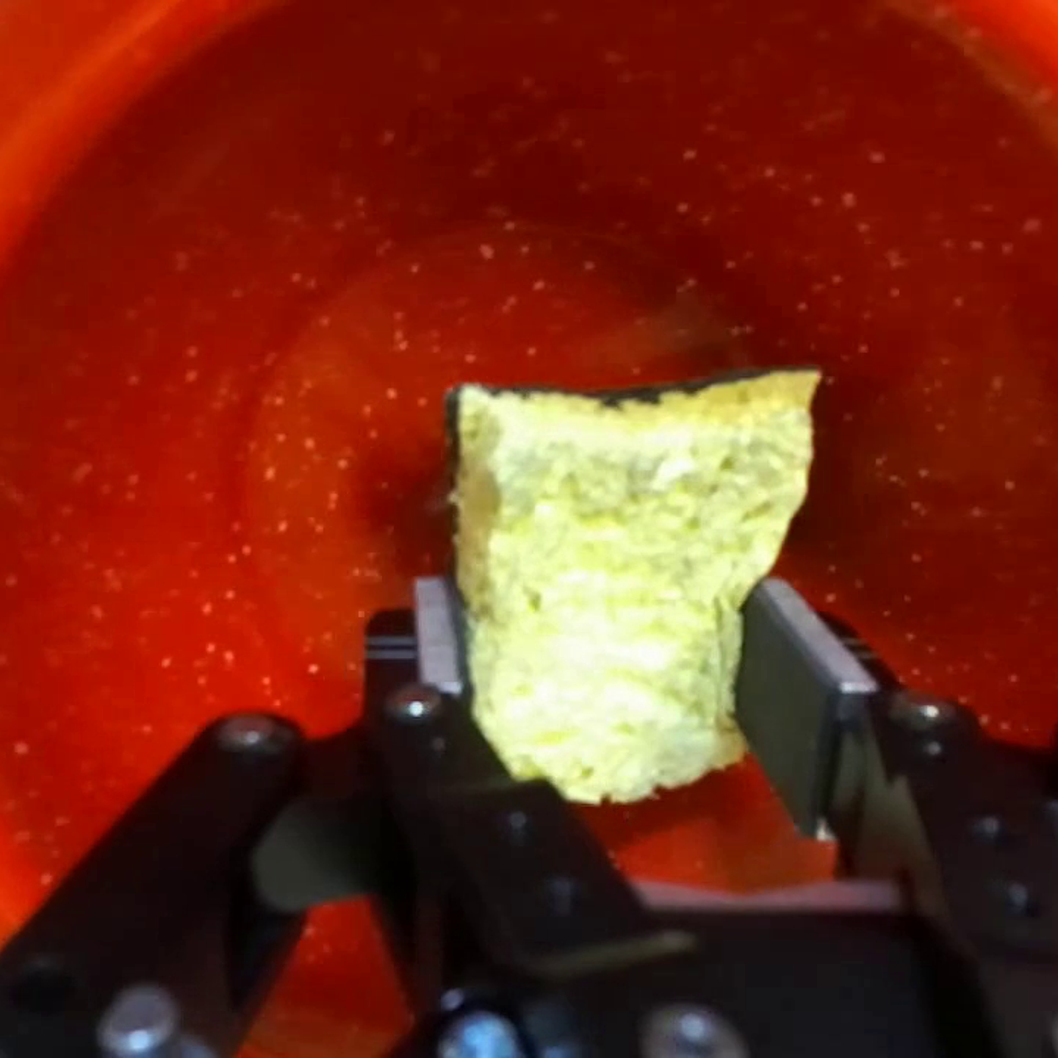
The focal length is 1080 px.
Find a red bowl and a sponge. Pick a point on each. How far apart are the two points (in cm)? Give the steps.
Red bowl: at (247, 218), depth ≈ 15.6 cm
Sponge: at (625, 490), depth ≈ 14.5 cm
Difference in the image plane ≈ 6.6 cm
Depth difference = 15.6 - 14.5 = 1.1 cm
Distance = sqrt(difference in the image plane^2 + depth difference^2) = sqrt(6.6^2 + 1.1^2) = 6.7 cm
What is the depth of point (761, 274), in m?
0.162
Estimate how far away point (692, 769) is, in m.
0.162
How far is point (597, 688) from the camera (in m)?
0.156
